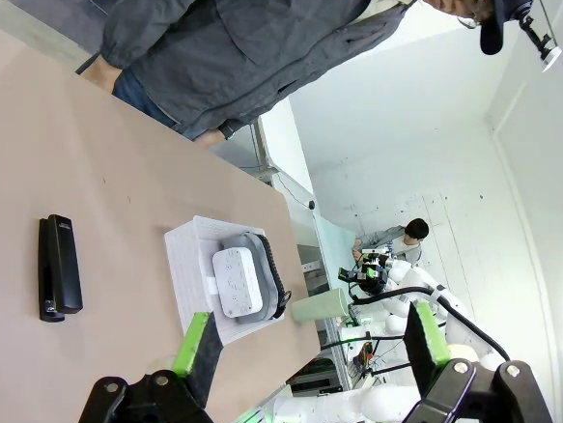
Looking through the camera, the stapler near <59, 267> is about thirty-two centimetres away.
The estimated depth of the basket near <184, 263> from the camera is fifty-six centimetres.
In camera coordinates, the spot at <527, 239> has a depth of three hundred centimetres.
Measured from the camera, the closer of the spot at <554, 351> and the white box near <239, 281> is the white box near <239, 281>.
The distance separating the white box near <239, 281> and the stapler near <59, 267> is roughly thirty-nine centimetres.
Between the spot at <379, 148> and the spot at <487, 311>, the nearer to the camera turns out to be the spot at <487, 311>.
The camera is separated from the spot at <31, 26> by one hundred fifteen centimetres.
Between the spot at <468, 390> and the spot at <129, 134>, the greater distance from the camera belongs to the spot at <129, 134>.
